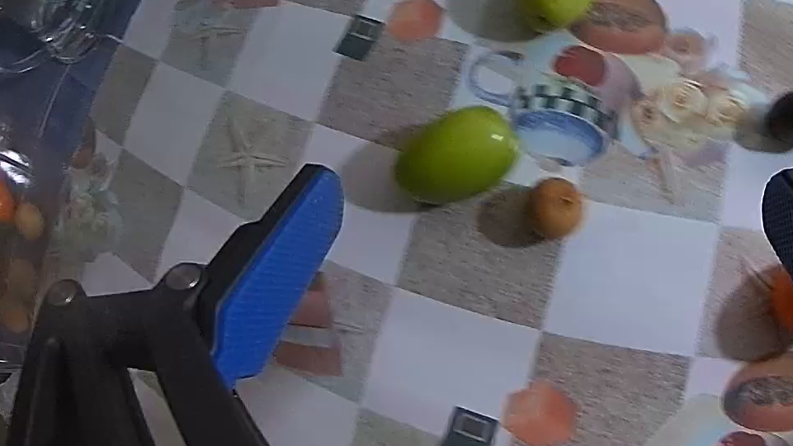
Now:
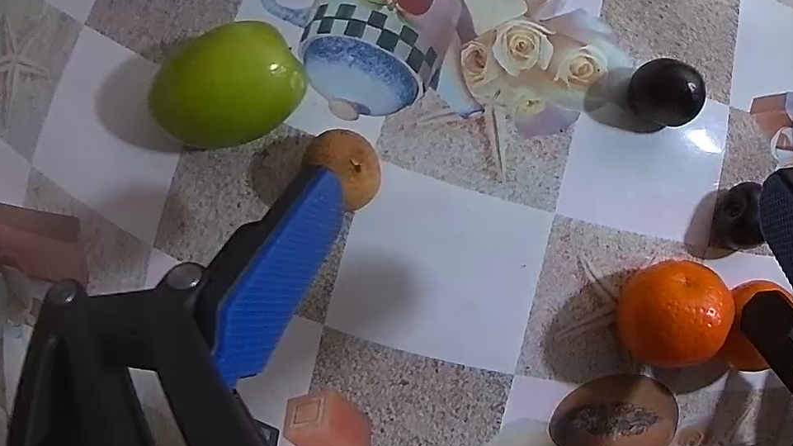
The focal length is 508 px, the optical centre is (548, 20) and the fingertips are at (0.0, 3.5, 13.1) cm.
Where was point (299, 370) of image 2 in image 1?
[520, 368]
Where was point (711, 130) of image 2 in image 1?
out of view
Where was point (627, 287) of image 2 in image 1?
[780, 278]
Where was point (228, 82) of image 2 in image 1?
[463, 153]
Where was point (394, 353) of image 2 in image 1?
[598, 346]
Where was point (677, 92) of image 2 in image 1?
out of view
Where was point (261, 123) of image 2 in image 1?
[487, 181]
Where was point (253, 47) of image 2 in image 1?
[481, 124]
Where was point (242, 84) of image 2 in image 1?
[473, 153]
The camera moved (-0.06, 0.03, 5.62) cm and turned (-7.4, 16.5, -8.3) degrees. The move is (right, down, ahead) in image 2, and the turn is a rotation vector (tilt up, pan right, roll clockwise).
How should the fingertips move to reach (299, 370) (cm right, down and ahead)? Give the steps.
Same point in image 1: (520, 368)
Lens distortion: too large to triangulate
Estimated depth ~ 12.4 cm
Right of the camera ~ -8.3 cm
Down from the camera ~ 11.6 cm
From the fingertips = (right, down, depth) - fingertips = (-8.3, 11.6, 12.4) - (0.0, 3.5, 13.1) = (-8.3, 8.1, -0.7) cm
Would closing now pinch that exact spot? no
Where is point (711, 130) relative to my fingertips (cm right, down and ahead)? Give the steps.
Same point in image 1: out of view, so can't triangulate
Estimated depth ~ 20.2 cm
Right of the camera ~ 6.9 cm
Down from the camera ~ 4.6 cm
From the fingertips = (right, down, depth) - fingertips = (6.9, 4.6, 20.2) - (0.0, 3.5, 13.1) = (6.9, 1.1, 7.1) cm
Would closing now pinch that exact spot? no
